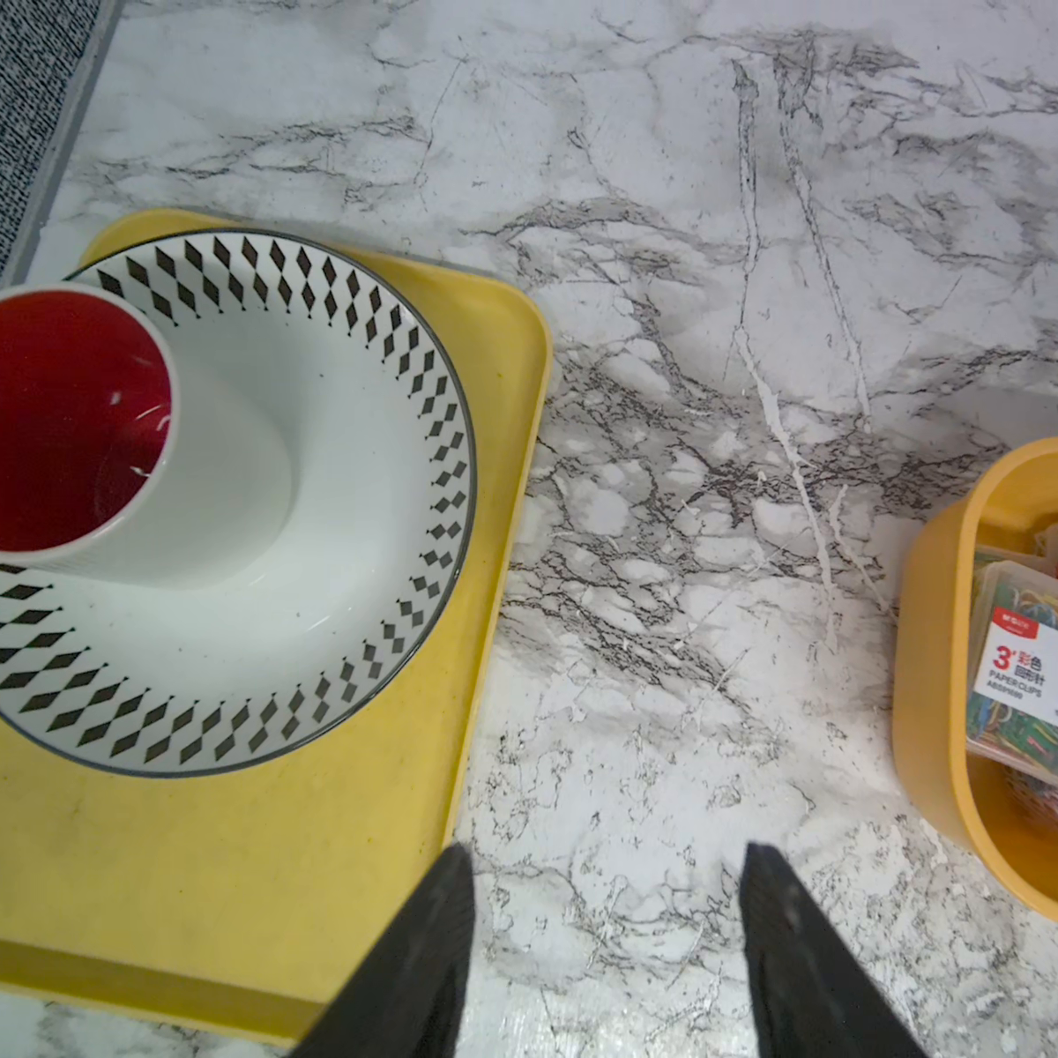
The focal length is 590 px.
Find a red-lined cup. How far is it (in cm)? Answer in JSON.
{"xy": [78, 453], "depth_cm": 21.9}
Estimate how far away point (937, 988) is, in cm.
24.6
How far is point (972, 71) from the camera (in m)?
0.325
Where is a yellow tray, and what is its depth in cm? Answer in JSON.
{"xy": [189, 901], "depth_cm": 23.3}
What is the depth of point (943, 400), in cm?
29.1
